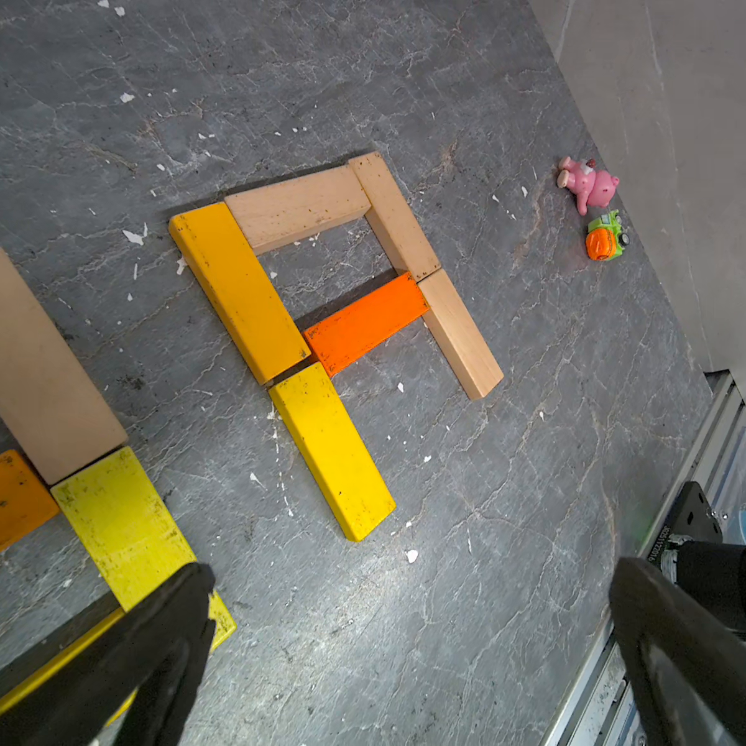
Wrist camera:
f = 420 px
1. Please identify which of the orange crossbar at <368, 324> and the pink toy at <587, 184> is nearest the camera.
The orange crossbar.
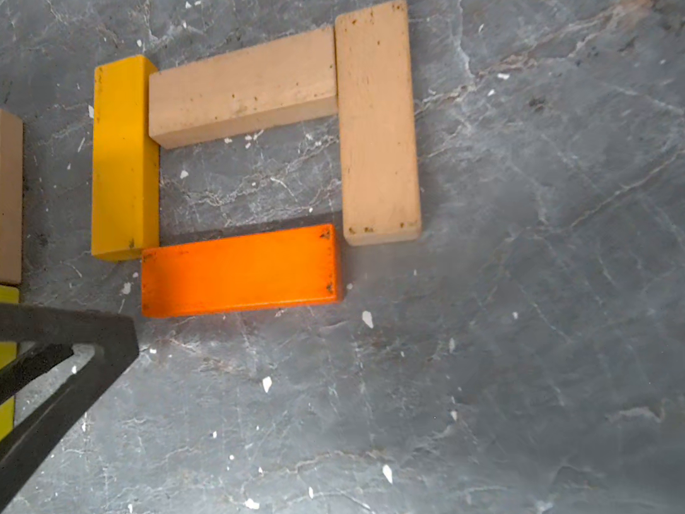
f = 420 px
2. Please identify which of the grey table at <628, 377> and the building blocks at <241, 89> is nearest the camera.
The grey table.
